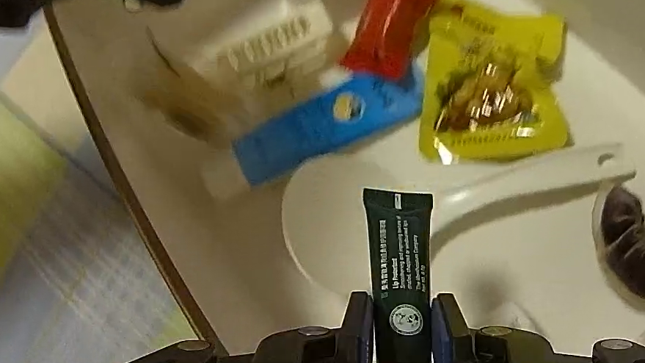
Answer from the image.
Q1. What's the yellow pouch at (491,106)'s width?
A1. 6.9 cm

